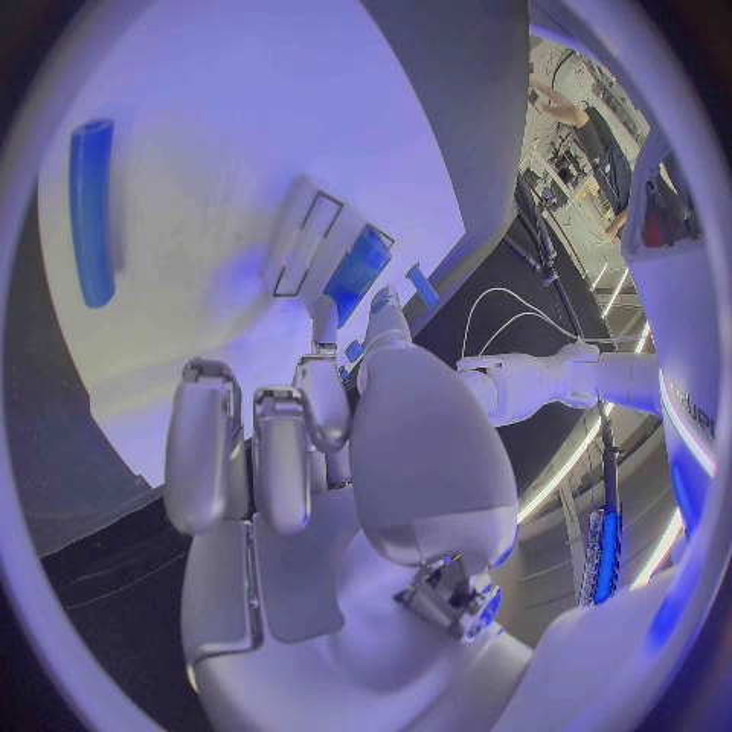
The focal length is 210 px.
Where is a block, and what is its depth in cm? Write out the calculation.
Pixel: (359, 270)
Opposite edges: (340, 264), (370, 285)
Apparent span = √((370 - 340)² + (285 - 264)²) = 37 px
Real span ≈ 2.2 cm
Distance from the camera = focal length × real span / apparent span = 210 × 2.2 / 37 = 12.5 cm
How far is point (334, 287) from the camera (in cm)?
13.0
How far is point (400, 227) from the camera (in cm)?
16.0
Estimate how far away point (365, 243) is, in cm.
11.3
